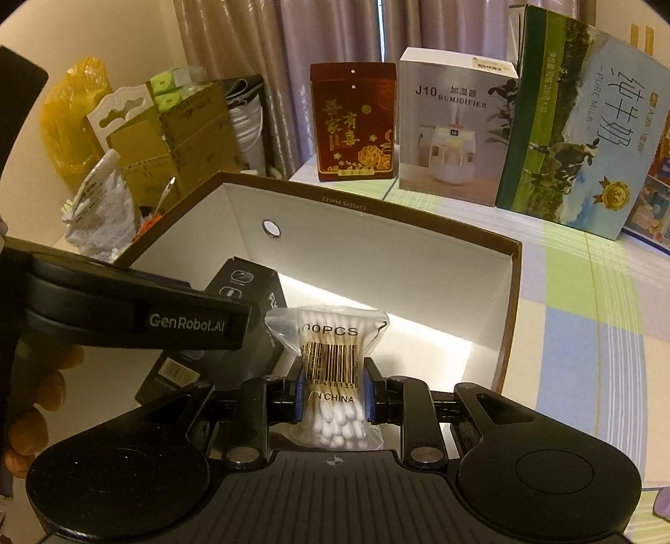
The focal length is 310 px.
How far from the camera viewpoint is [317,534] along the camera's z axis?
0.037m

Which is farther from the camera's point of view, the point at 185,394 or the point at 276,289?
the point at 276,289

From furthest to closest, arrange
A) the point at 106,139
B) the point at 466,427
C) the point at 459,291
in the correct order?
the point at 106,139
the point at 459,291
the point at 466,427

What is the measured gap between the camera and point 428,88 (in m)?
0.281

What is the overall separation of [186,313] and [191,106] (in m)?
0.988

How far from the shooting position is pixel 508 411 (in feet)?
0.229

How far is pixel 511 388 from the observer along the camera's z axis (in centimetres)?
21.8

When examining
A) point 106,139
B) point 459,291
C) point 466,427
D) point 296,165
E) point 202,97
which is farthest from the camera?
point 296,165

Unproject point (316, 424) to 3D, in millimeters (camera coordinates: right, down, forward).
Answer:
(-8, 56, 120)

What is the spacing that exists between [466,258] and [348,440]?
134 millimetres

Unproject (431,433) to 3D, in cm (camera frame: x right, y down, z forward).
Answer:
(2.2, 3.4, 6.4)

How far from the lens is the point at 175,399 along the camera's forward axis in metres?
0.076

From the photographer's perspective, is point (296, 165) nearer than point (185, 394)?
No

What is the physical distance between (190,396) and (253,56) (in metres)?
1.551

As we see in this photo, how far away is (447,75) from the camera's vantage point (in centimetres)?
26.1

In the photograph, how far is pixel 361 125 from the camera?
356 mm

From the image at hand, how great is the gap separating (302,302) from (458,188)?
0.809ft

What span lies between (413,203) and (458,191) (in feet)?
0.206

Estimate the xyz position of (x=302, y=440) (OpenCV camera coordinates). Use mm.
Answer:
(-14, 63, 118)

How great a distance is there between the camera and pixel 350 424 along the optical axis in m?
0.119

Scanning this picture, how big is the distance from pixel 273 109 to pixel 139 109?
1.976 feet

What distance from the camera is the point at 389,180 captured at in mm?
417

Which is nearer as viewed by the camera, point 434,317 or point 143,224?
point 434,317
